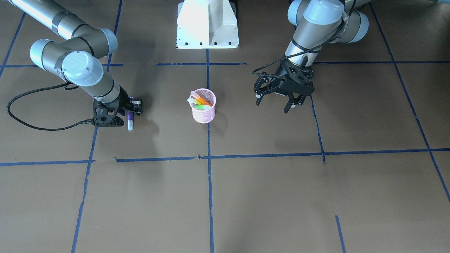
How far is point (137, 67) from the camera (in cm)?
97.5
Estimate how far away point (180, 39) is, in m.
1.02
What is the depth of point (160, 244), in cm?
72.1
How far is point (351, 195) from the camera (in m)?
0.81
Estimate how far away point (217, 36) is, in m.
1.03
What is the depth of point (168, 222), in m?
0.75
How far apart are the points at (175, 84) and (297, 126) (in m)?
0.49
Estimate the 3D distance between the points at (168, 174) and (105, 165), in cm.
21.3
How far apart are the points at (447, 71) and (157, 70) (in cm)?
121.8
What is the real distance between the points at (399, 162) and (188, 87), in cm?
81.1
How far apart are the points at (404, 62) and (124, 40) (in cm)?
120.8
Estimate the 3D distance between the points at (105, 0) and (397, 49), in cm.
133.1
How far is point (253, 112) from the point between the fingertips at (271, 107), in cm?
17.2
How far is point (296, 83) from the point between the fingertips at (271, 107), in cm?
18.4
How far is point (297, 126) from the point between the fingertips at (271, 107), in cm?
20.5
